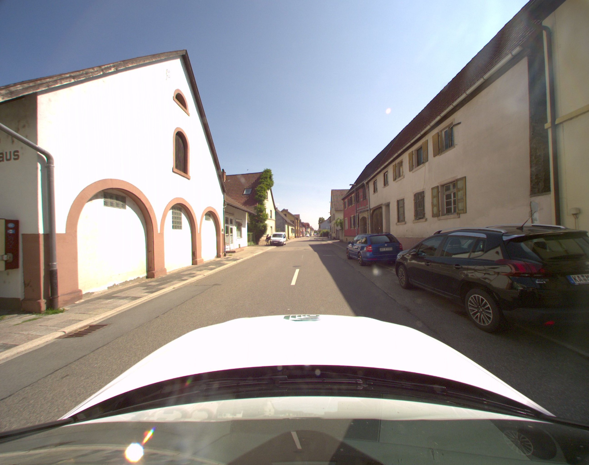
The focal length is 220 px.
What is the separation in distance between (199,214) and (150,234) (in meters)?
4.02

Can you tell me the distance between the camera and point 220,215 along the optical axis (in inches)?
593

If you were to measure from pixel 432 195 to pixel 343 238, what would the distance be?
78.2 feet

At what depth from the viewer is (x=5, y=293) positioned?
15.6 feet

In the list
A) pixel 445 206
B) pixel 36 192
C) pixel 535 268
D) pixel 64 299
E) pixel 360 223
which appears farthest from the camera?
pixel 360 223

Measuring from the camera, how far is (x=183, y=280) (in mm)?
7638

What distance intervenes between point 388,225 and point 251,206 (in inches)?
759

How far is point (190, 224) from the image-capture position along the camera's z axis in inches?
448

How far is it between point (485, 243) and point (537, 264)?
27.3 inches

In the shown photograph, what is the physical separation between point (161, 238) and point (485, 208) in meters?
11.8

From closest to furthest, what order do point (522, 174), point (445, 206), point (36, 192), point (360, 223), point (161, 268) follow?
point (36, 192) → point (522, 174) → point (161, 268) → point (445, 206) → point (360, 223)

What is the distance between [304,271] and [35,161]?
7.56m

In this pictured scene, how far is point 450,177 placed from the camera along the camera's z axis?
30.0 ft

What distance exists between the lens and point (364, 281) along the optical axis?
6598 mm

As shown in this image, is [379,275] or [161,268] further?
[161,268]

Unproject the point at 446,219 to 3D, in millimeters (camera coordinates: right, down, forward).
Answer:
(6379, -488, 9496)

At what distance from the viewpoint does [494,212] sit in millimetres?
7167

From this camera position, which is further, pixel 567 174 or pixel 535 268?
pixel 567 174

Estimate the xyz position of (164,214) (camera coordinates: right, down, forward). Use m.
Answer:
(-5.33, -0.64, 8.74)

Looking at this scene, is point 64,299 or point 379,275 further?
point 379,275

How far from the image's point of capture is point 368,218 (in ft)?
66.1

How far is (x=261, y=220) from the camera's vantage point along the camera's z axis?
29.9 meters

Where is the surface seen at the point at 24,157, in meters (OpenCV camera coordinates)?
(-5.82, -1.53, 4.68)
